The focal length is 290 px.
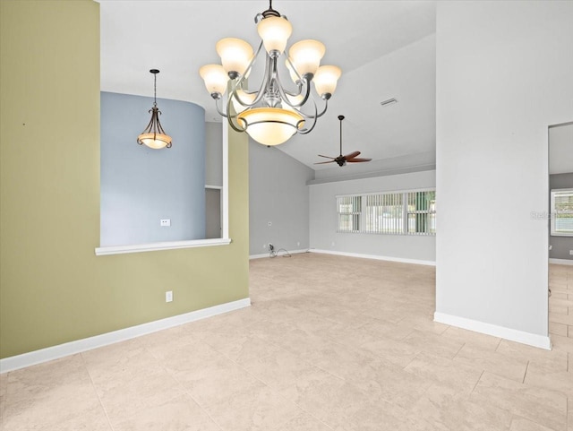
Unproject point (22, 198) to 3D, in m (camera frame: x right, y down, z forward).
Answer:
(-2.12, -0.14, 2.35)

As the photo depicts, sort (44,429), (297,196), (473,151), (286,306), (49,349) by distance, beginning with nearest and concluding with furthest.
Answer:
(44,429)
(49,349)
(473,151)
(286,306)
(297,196)

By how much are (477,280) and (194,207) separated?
15.7 feet

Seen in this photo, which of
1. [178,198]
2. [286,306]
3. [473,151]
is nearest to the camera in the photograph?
[473,151]

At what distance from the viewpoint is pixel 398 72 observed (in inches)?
193

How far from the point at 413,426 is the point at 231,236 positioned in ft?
8.84

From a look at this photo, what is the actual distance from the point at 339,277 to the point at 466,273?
2.87 m

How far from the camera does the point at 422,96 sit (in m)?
5.48

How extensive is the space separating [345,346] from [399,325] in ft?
2.83

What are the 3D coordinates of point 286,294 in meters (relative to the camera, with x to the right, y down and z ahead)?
(-0.01, 1.22, 4.52)

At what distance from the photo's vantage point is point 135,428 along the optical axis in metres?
1.64

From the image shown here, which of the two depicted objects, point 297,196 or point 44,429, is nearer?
point 44,429

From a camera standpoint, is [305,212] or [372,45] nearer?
[372,45]

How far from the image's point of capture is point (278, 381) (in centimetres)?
212

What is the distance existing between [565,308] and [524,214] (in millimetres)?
2134

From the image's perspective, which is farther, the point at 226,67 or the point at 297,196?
the point at 297,196

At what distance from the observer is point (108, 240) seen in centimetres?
492

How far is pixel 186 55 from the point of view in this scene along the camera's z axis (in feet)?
12.9

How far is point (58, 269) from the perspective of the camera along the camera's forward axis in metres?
2.49

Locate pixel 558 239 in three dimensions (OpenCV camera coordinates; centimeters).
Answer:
(675, 60, 725)

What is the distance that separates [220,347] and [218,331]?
38 centimetres

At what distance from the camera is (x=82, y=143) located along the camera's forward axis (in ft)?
8.52

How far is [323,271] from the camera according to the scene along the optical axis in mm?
6504
